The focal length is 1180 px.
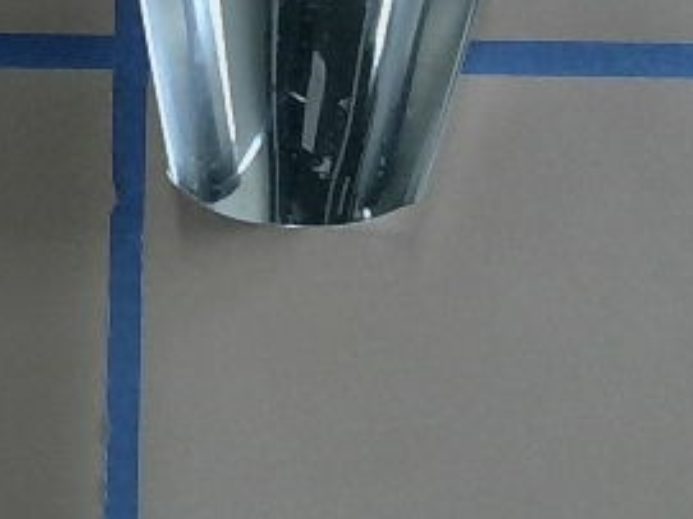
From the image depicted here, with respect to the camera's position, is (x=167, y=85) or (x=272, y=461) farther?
(x=272, y=461)

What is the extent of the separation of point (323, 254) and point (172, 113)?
0.06m

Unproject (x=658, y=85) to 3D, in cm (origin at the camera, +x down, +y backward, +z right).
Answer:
(-5.0, -34.3, 8.9)

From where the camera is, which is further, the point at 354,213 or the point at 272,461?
the point at 272,461

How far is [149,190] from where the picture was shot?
1.112ft

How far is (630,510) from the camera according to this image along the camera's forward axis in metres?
0.36

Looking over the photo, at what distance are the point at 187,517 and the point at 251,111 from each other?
12.2 cm

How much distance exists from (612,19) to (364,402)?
13.1 cm

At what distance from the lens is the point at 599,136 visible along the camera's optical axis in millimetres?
344

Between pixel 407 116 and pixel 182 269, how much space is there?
81 mm

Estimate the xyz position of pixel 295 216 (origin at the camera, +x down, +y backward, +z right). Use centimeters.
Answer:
(-1.2, -32.6, -1.4)

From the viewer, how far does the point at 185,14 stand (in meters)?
0.30

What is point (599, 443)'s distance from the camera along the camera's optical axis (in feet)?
1.16

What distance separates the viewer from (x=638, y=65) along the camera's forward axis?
1.123 ft

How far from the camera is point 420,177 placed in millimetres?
320

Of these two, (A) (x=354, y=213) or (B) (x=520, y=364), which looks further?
(B) (x=520, y=364)

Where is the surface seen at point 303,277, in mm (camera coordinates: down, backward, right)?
(5, -344, -13)

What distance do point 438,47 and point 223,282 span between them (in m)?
0.09

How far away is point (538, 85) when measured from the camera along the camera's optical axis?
0.34 m

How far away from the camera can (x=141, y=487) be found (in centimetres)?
34.9

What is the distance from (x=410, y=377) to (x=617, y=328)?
61mm
